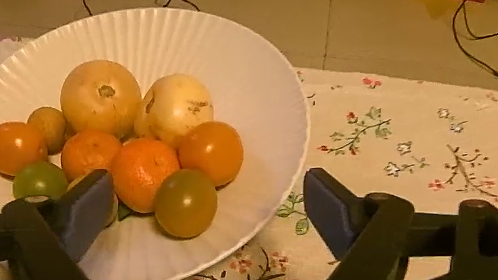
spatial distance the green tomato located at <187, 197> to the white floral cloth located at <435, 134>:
17.2 cm
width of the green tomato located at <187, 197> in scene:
2.8 cm
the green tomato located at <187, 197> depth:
18.8 cm
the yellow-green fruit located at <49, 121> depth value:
24.5 cm
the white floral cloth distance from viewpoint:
25.6 cm
